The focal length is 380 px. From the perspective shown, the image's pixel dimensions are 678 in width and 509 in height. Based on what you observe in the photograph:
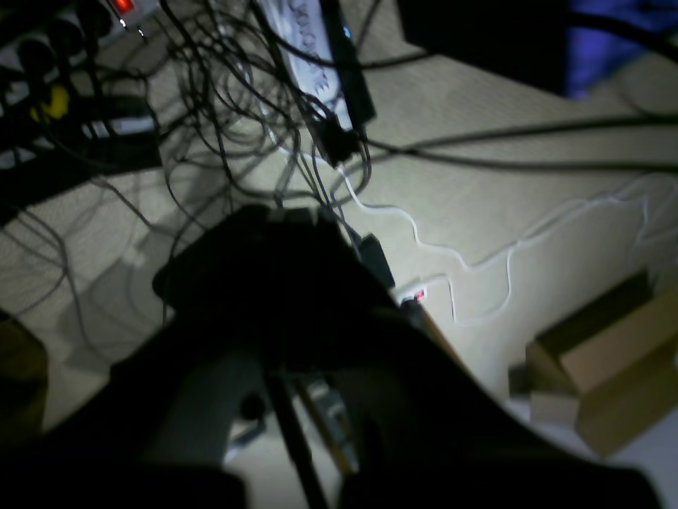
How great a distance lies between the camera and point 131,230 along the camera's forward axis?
0.255 metres

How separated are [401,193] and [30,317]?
0.996 feet

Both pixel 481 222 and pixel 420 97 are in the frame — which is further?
pixel 481 222

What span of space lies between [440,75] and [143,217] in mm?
232

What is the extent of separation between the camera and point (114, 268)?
0.266 m

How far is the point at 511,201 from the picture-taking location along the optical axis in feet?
1.291

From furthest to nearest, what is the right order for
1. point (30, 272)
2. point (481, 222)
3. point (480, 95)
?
point (481, 222)
point (480, 95)
point (30, 272)

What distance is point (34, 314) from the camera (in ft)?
0.849

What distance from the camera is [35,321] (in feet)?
0.860

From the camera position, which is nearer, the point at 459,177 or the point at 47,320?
the point at 47,320

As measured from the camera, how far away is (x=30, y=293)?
0.249 metres

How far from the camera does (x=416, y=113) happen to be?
0.293 metres

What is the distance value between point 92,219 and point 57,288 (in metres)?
0.063

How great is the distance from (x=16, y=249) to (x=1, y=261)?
0.043 ft

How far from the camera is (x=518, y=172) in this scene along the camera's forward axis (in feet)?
1.229

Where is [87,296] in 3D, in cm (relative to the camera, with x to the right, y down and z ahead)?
(-18.8, 3.1, 26.8)

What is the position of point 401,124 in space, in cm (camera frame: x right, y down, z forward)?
(4.5, -9.7, 29.2)

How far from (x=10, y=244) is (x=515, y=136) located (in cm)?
39.4

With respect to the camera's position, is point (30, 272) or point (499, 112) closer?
point (30, 272)

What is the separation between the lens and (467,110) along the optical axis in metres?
0.311

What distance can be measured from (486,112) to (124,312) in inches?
12.96

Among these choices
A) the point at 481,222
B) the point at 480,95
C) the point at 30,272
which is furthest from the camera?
the point at 481,222

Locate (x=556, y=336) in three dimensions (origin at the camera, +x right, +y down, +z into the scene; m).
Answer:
(0.311, 0.119, 0.584)
